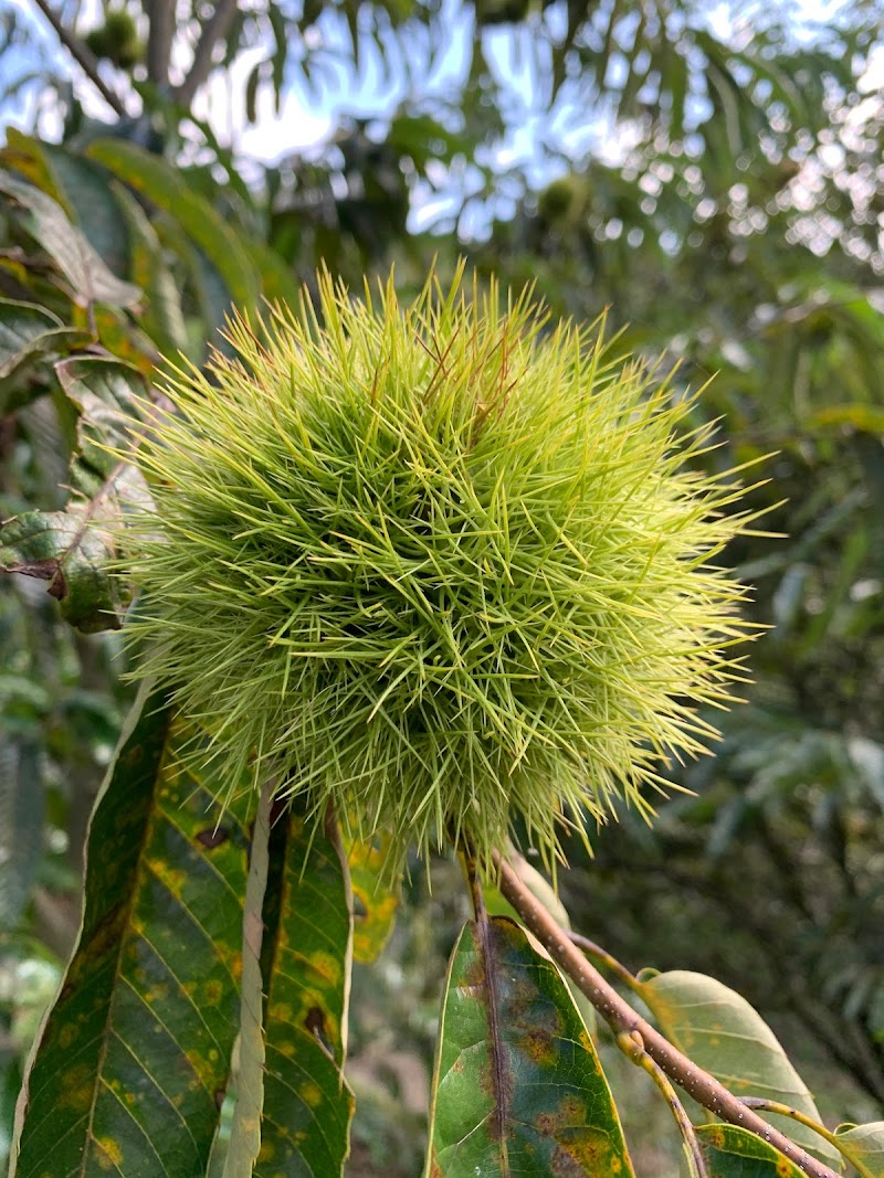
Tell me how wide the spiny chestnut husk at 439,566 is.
8.0 cm

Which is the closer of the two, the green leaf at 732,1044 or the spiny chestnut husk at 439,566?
the spiny chestnut husk

